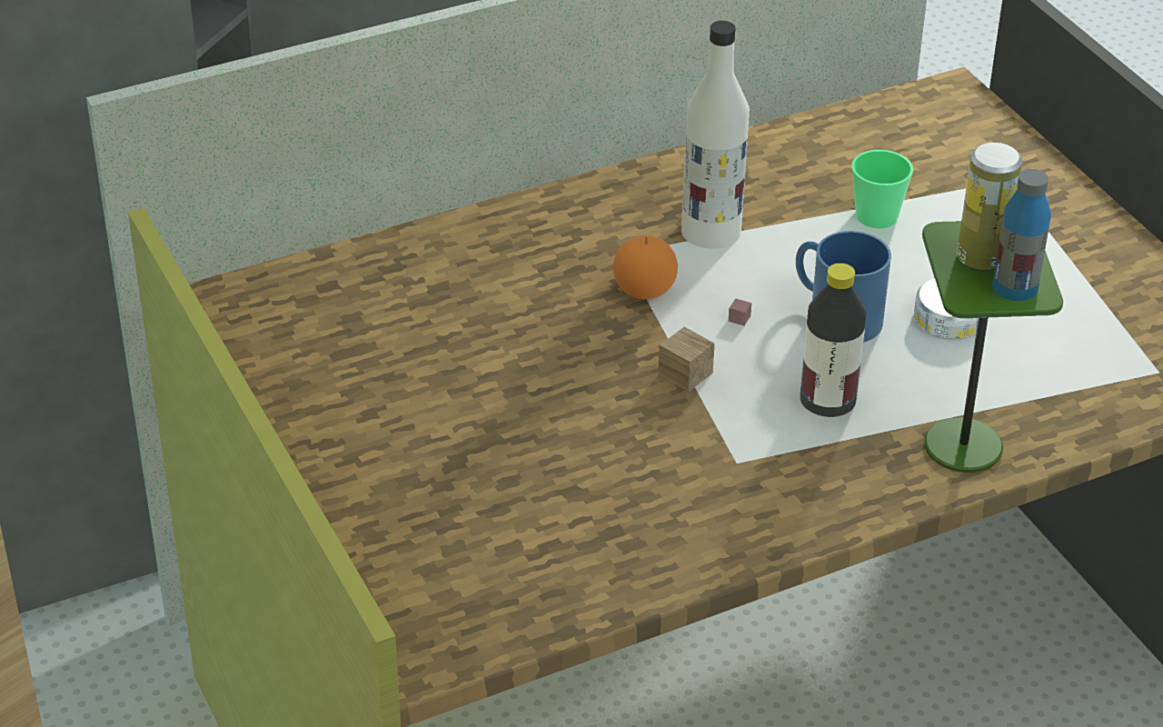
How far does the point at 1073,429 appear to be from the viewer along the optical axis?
2.67 metres

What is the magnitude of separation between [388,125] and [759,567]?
0.86 meters

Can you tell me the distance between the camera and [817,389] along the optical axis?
2.66 m

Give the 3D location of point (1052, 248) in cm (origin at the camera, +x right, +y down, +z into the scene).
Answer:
(59.4, -14.5, 293.3)

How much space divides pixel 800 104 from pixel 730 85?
0.55 meters

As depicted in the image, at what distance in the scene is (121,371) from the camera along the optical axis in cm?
319.7

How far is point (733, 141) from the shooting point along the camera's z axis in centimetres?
282.6

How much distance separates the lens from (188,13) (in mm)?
2903

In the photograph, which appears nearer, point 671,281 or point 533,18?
point 671,281

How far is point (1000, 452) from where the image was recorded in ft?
8.63

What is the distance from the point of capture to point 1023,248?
2385 mm

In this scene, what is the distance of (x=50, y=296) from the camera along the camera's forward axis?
3071mm

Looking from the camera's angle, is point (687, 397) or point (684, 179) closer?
point (687, 397)

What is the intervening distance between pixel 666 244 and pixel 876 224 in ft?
1.00

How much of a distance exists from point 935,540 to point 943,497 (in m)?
0.96

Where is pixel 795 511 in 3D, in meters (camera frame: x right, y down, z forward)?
(0.236, 0.163, 2.563)

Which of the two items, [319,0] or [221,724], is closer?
[221,724]
